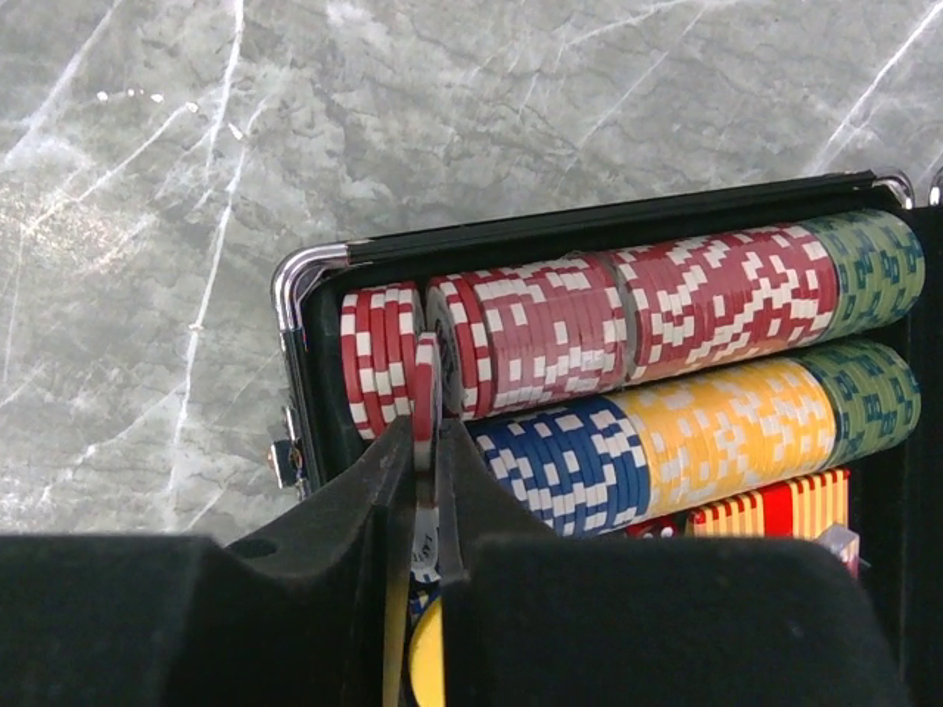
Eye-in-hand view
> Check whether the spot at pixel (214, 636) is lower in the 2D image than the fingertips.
yes
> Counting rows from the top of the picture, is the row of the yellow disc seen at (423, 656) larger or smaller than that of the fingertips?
larger
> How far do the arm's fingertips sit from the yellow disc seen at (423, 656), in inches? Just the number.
2.8
